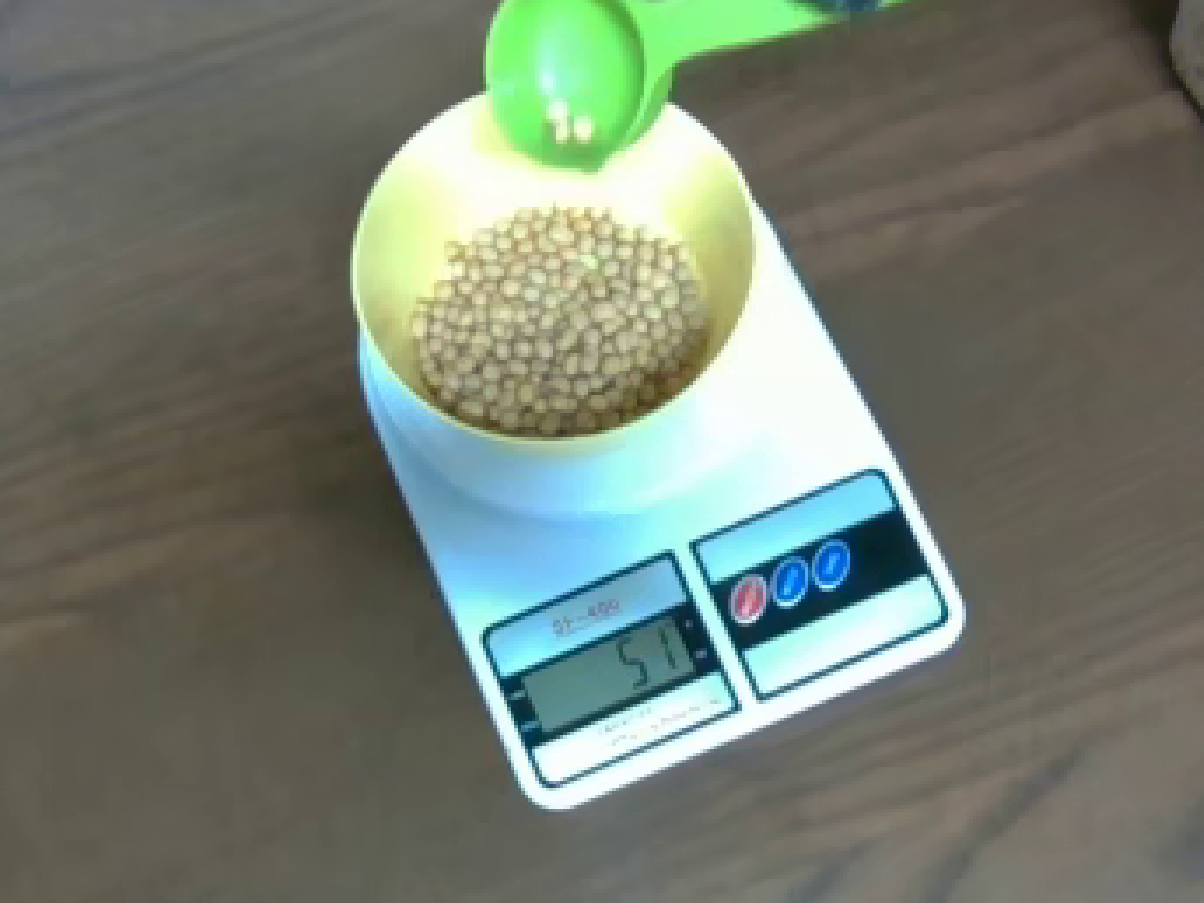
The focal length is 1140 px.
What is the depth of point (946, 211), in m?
0.413
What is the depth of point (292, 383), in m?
0.418
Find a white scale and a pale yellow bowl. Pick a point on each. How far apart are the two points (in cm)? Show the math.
White scale: at (666, 624), depth ≈ 36.3 cm
Pale yellow bowl: at (456, 180), depth ≈ 36.1 cm
Difference in the image plane ≈ 15.6 cm
Depth difference = 36.3 − 36.1 = 0.2 cm
Distance = √(difference in the image plane² + depth difference²) = √(15.6² + 0.2²) = 15.6 cm
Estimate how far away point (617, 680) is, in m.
0.361
